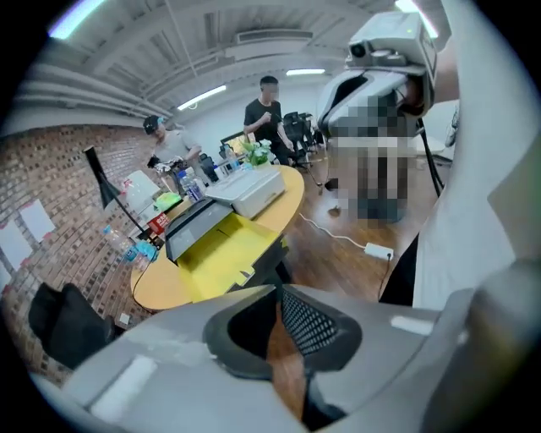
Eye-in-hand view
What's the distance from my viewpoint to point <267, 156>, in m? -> 0.55m
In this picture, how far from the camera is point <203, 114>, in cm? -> 278cm
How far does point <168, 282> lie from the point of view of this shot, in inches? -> 11in
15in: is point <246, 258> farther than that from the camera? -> no
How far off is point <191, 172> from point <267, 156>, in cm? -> 41cm
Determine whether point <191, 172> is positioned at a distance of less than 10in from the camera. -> no
